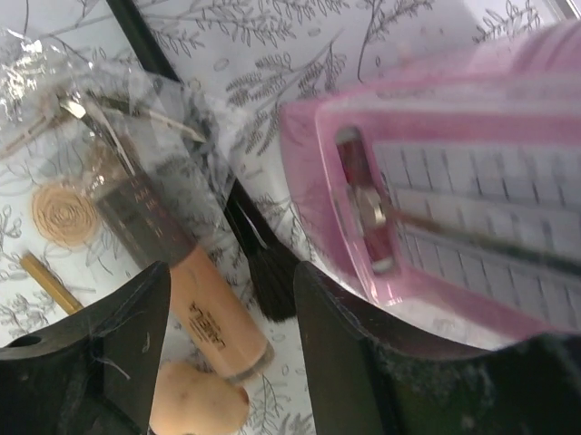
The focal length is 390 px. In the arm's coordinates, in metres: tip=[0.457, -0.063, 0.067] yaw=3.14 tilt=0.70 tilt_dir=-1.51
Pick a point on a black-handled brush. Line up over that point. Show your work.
Black-handled brush: pixel (273, 262)
Going straight down, the gripper lands at: (238, 239)
Offset right in the picture ≈ 0.018 m
Offset up in the picture ≈ -0.011 m
Picture right, in the arm's axes = (cos(yaw), sin(yaw)) = (cos(3.14), sin(3.14)) = (-1.000, 0.002)
Picture up, in the arm's axes = (-sin(yaw), cos(yaw)) = (-0.002, -1.000)
Move = offset right × picture right + offset up × picture up = 0.018 × (-1.000, 0.002) + (-0.011) × (-0.002, -1.000) = (-0.018, 0.011) m
Target = tip + move = (0.457, -0.063) + (-0.018, 0.011) = (0.439, -0.052) m
Length of the move = √((-0.018)² + 0.011²) = 0.021 m
Lined up to begin with (within 0.02 m)? 0.021 ≥ 0.02, so no
